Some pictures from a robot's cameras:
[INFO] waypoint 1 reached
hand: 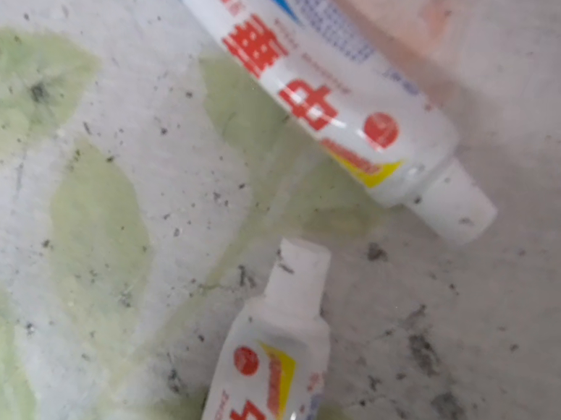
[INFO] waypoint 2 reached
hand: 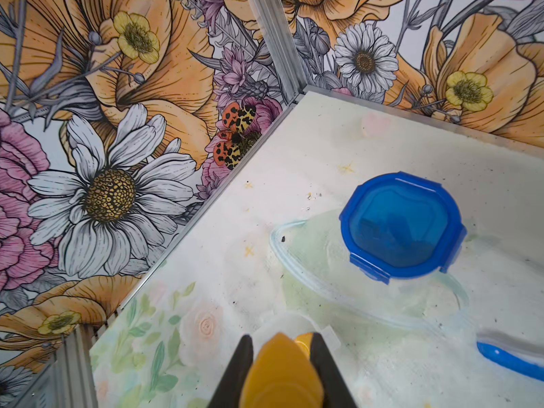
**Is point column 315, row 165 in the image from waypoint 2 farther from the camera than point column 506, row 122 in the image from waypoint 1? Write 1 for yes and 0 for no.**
1

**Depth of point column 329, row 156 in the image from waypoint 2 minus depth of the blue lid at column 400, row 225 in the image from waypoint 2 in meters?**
Roughly 0.24 metres

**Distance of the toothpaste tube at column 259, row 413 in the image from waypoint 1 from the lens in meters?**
Roughly 0.10 metres

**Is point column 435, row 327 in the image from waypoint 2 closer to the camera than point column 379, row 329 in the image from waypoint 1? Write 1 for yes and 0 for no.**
0

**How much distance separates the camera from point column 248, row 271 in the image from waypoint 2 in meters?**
Roughly 0.38 metres

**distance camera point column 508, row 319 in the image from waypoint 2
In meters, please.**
Roughly 0.23 metres

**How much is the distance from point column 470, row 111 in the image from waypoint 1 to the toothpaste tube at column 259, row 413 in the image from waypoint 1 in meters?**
Roughly 0.07 metres

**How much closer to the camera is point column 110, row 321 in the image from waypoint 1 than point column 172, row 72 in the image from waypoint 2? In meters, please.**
0.28 metres

